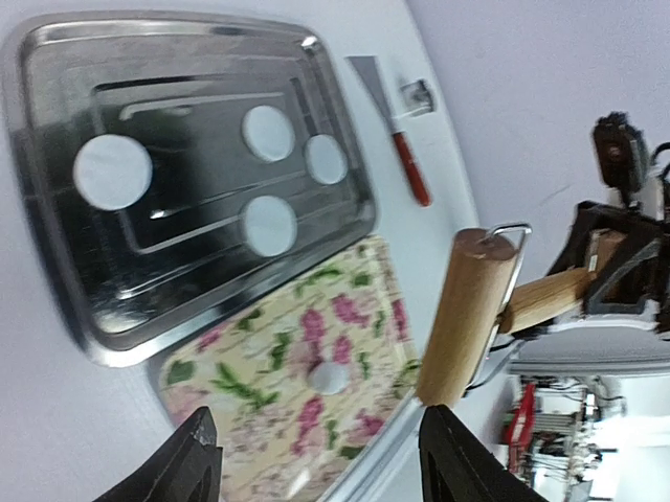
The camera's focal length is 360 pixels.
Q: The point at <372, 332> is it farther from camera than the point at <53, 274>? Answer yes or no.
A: Yes
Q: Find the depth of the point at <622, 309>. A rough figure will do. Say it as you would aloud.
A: Nineteen centimetres
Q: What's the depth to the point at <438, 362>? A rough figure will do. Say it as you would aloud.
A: Seventeen centimetres
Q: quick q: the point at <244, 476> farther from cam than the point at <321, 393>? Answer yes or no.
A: No
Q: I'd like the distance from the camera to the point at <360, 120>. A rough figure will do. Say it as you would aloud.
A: Forty-four centimetres
